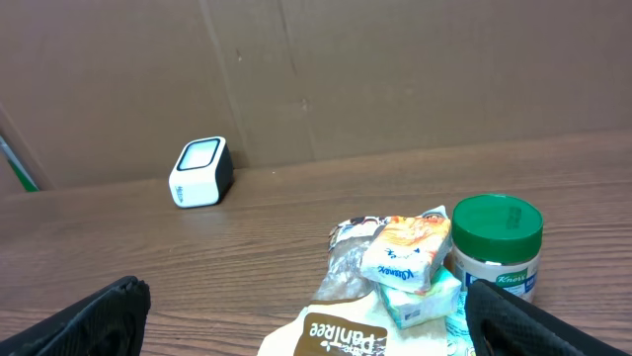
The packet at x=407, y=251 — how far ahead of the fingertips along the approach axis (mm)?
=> 118 mm
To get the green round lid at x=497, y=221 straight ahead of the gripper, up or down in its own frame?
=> down
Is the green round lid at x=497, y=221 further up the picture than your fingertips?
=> yes
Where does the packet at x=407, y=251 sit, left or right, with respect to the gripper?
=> right
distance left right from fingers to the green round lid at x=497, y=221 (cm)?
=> right by 14.6 cm
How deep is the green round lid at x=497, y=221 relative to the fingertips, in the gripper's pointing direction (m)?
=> 0.147 m
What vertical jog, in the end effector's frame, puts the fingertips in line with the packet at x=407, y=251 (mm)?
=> down by 75 mm
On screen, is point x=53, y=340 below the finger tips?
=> yes
